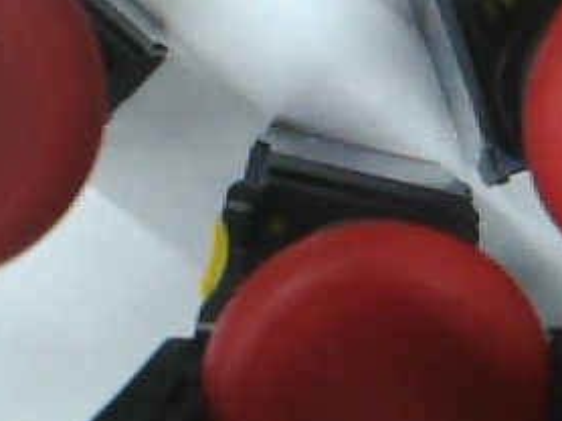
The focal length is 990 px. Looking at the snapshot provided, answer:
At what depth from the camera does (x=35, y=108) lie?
96 millimetres

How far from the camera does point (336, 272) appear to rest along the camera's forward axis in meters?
0.110

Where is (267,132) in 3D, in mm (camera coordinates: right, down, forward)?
(-2, -13, 166)

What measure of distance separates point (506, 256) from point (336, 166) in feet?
0.170

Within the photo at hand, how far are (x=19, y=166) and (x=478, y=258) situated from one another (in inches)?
2.01

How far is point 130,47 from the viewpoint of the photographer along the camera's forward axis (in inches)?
5.46

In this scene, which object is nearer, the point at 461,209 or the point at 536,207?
the point at 461,209

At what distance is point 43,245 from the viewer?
0.583 ft

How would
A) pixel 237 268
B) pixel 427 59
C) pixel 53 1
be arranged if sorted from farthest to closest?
pixel 427 59 > pixel 237 268 > pixel 53 1

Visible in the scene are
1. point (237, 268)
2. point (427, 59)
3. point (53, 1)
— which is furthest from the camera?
point (427, 59)

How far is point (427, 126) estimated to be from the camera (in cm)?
17.6

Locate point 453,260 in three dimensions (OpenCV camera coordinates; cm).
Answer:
(2.0, 0.6, 11.2)

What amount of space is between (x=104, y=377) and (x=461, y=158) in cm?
7.6

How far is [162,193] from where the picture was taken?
17.7 cm

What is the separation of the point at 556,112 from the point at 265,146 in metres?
0.062

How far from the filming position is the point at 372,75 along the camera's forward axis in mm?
173

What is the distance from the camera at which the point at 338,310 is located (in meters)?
0.110

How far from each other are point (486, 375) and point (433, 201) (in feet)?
0.135

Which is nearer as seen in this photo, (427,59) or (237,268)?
(237,268)

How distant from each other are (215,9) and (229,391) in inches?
3.09

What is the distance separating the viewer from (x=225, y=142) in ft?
0.573

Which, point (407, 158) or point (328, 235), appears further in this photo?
point (407, 158)

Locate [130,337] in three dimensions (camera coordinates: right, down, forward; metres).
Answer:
(-0.027, 0.023, 0.183)
